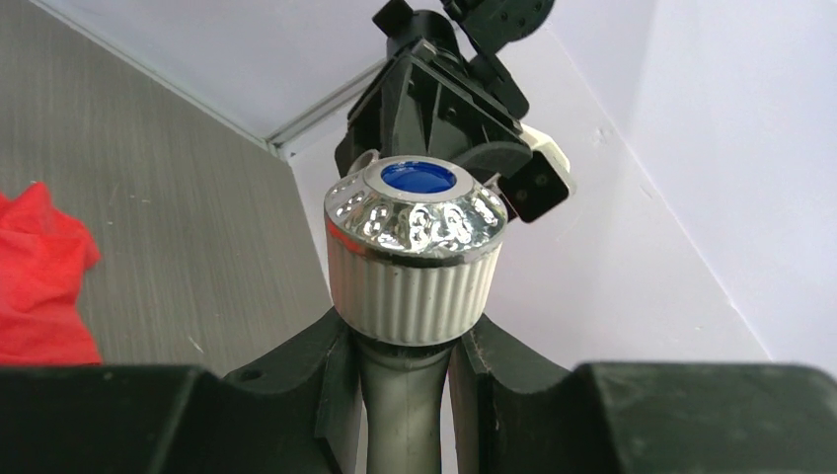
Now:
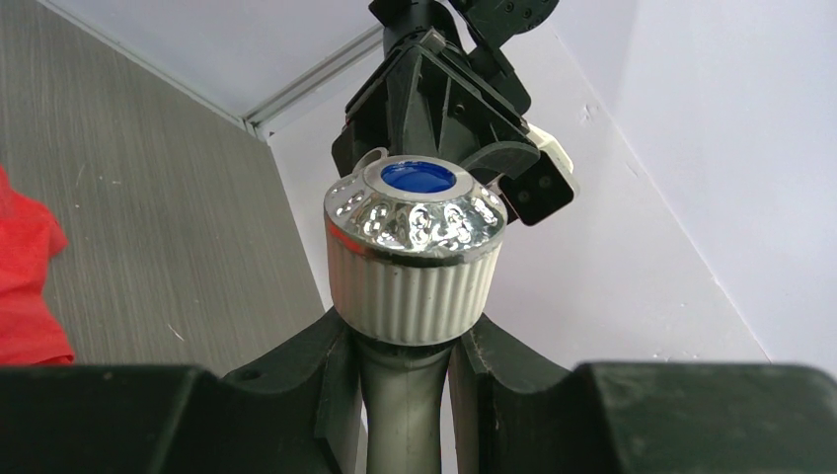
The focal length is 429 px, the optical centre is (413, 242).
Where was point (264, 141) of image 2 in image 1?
[285, 162]
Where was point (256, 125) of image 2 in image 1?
[278, 146]
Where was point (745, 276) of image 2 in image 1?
[763, 301]
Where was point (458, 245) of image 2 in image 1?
moved
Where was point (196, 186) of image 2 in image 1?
[220, 204]
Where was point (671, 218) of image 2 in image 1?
[686, 241]
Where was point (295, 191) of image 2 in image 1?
[314, 209]
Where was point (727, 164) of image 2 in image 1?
[743, 187]
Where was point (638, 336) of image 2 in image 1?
[652, 359]
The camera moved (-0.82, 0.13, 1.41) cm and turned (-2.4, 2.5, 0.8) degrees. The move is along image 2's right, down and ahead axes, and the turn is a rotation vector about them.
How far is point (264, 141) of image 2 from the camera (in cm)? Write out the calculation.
Match in image 1: (285, 162)
Lens distortion: small
Corrected for the turn = (285, 162) rotated by (2.4, -2.5, -0.8) degrees = (262, 144)
Shift in y = 144 - 141 = 3 px, too small to triangulate
Estimated depth ≈ 93.0 cm
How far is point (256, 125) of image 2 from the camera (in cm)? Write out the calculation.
Match in image 1: (278, 146)
Lens distortion: small
Corrected for the turn = (278, 146) rotated by (2.4, -2.5, -0.8) degrees = (254, 127)
Shift in x = 254 - 256 = -2 px, too small to triangulate
Estimated depth ≈ 93.5 cm
